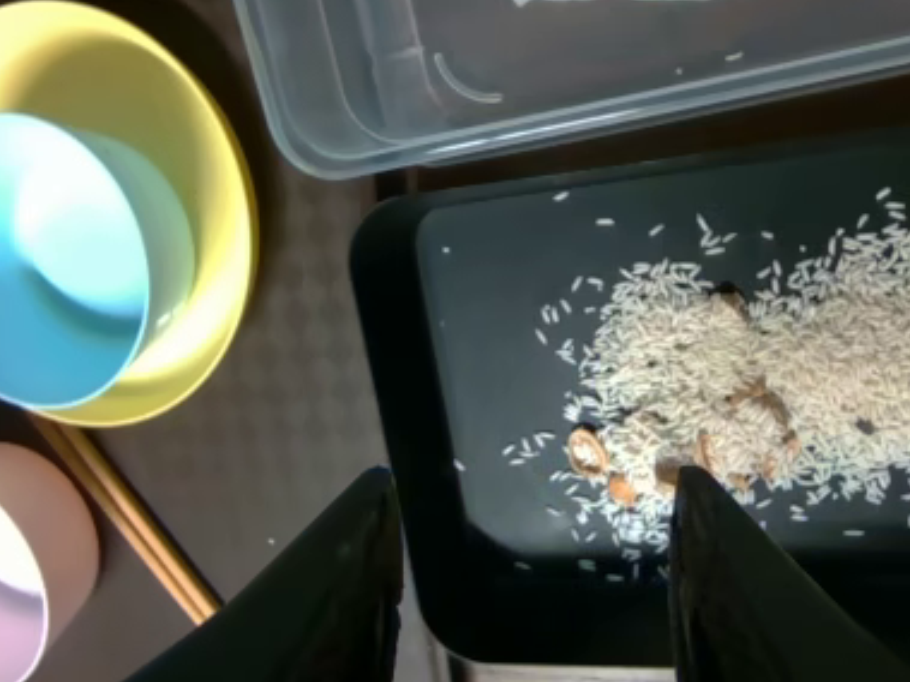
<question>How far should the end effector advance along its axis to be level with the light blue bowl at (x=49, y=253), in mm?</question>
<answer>254 millimetres.</answer>
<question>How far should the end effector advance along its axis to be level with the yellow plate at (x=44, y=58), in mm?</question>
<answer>271 millimetres.</answer>
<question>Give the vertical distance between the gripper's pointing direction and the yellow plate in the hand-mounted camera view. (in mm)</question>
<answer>A correction of 6 millimetres up.</answer>
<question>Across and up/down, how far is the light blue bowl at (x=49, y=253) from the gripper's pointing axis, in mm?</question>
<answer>Move the gripper 224 millimetres left and 80 millimetres down.</answer>
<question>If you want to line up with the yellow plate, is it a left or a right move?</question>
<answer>Left, that's it.</answer>
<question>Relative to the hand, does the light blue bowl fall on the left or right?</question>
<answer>The light blue bowl? left.</answer>
